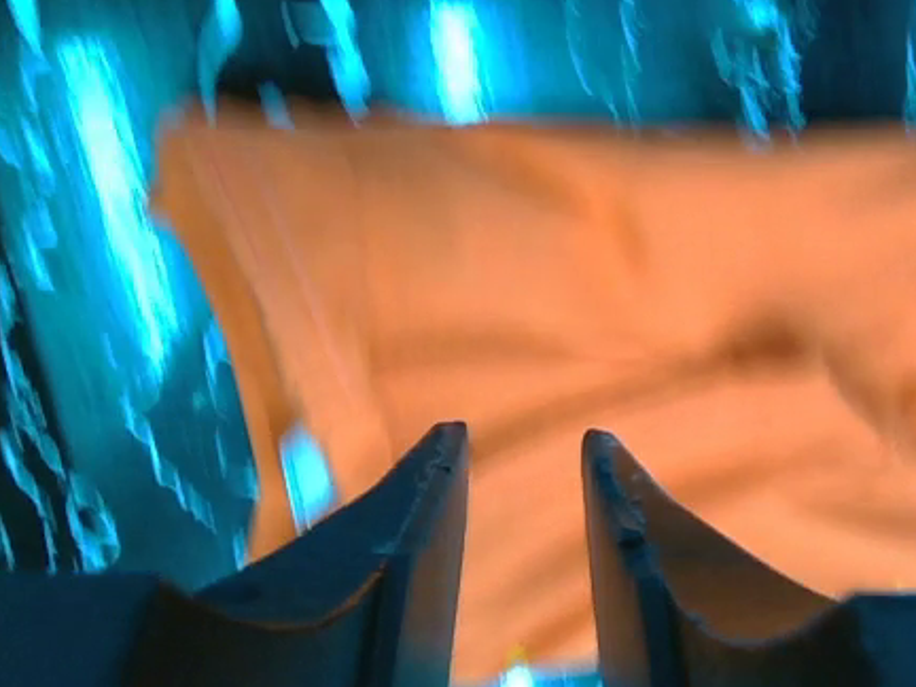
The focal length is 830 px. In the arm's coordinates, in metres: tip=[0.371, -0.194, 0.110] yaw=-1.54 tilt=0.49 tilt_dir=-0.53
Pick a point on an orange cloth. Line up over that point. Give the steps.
Orange cloth: at (844, 333)
Going straight down, the gripper lands at: (440, 275)
Gap right in the image ≈ 0.130 m
Gap up in the image ≈ -0.030 m
Image right, in the arm's axes = (cos(yaw), sin(yaw)) = (cos(-1.54), sin(-1.54)) = (0.031, -1.000)
Image up, in the arm's axes = (-sin(yaw), cos(yaw)) = (1.000, 0.031)
Move = gap right × image right + gap up × image up = 0.130 × (0.031, -1.000) + (-0.030) × (1.000, 0.031) = (-0.026, -0.131) m
Target = tip + move = (0.371, -0.194) + (-0.026, -0.131) = (0.345, -0.325) m
Length of the move = √((-0.026)² + (-0.131)²) = 0.134 m
Already lined up (within 0.02 m)? 0.134 ≥ 0.02, so no
